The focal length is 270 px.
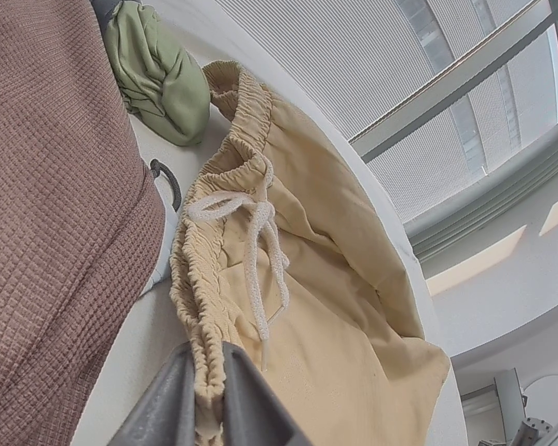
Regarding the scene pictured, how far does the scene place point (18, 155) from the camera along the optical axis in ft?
0.182

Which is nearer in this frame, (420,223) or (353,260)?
(353,260)

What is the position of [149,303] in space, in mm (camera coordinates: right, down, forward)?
(-59, 39, 113)

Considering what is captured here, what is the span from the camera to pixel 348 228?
0.213 m

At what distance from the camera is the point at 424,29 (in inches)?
43.00

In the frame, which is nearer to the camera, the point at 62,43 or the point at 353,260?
the point at 62,43

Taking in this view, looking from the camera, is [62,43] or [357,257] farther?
[357,257]

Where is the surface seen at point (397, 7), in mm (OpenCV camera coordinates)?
(595, -929, 992)

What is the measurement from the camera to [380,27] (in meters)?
1.068

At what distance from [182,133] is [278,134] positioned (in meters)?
0.071

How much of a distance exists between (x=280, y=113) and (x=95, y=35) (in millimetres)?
130

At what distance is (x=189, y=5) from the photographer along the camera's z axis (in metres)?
0.410

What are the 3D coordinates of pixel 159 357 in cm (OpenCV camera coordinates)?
(-5.1, 6.2, 10.6)

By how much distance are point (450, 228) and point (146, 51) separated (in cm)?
216.9

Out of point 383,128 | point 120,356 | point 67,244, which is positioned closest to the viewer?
point 67,244

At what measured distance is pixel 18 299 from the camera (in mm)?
48

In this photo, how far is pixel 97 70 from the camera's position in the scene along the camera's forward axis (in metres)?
0.099

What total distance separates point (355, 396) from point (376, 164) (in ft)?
4.909

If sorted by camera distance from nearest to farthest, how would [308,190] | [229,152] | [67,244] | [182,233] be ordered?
[67,244] < [182,233] < [229,152] < [308,190]

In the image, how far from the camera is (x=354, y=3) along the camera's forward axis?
97.1cm

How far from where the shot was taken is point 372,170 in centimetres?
156.0

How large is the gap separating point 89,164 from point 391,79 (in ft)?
5.061

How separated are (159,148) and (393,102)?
1534 millimetres
